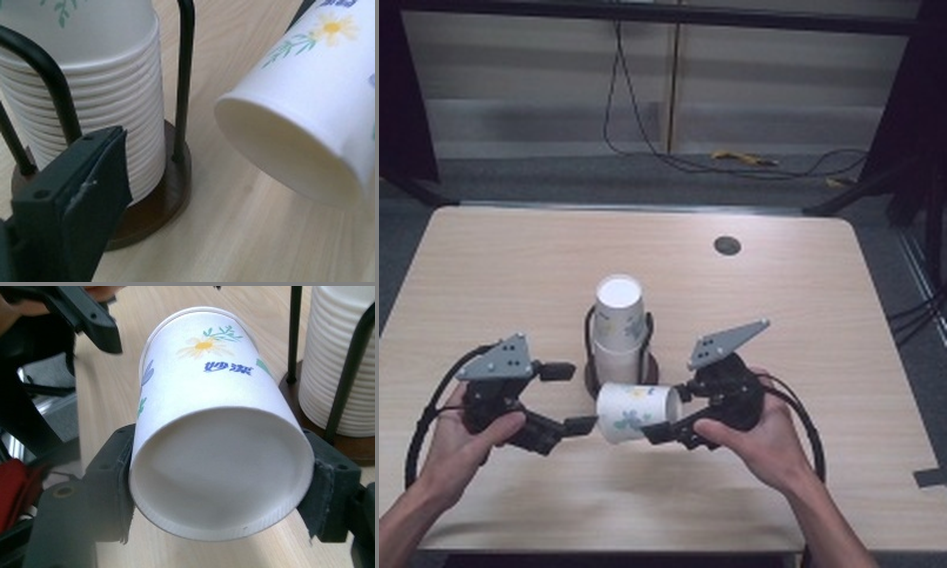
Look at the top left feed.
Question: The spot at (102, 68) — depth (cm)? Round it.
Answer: Approximately 14 cm

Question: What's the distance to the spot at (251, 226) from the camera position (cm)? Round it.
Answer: Approximately 22 cm

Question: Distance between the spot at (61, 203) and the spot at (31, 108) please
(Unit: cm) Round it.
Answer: Approximately 10 cm

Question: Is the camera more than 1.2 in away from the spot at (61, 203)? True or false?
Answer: True

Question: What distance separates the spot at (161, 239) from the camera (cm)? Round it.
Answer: Approximately 21 cm

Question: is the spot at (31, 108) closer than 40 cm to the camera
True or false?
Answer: True

